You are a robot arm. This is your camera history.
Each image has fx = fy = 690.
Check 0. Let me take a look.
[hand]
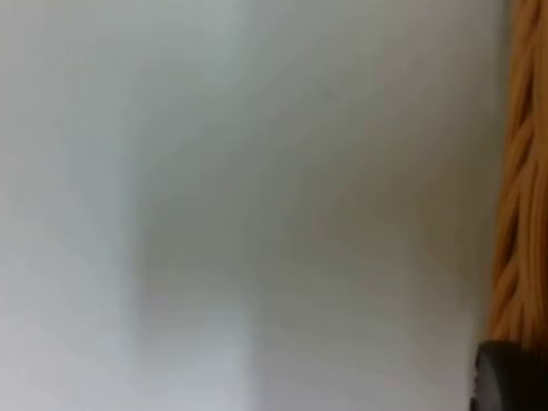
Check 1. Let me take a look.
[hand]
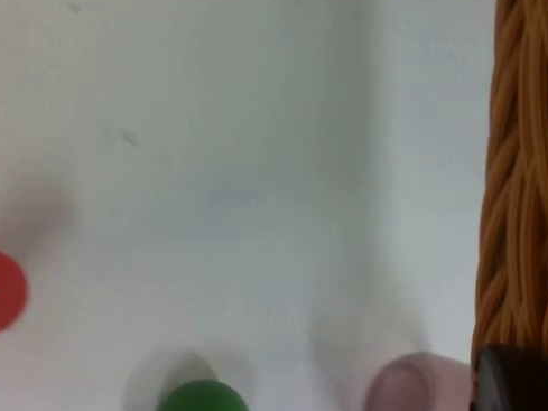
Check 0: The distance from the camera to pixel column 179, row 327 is 13.4 cm.
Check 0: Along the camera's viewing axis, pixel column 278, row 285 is 13.8 cm out.
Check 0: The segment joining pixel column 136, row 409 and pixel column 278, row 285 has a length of 3.6 cm.
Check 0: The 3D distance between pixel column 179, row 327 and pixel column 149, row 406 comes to 1.7 cm.
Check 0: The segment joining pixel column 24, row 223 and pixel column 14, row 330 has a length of 2.0 cm.
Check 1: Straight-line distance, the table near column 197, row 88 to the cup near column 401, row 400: 19.3 cm.
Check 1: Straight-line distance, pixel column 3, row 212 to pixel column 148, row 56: 9.2 cm.
